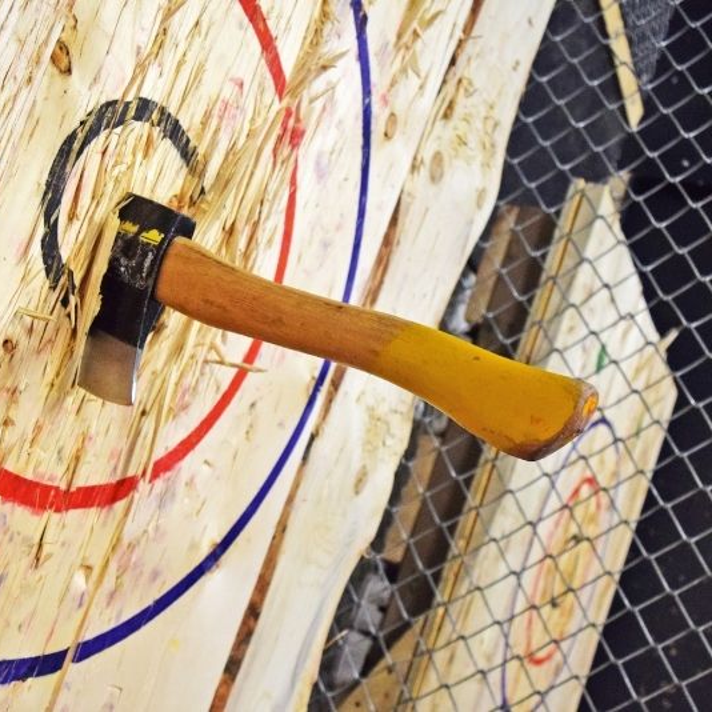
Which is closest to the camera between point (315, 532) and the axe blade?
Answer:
the axe blade
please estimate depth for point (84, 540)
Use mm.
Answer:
1152 mm
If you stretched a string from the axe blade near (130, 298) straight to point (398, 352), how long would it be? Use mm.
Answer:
179 mm
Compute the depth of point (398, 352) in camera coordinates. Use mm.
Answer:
967 mm
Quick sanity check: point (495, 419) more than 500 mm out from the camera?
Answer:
yes
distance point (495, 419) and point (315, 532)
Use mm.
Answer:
510 mm
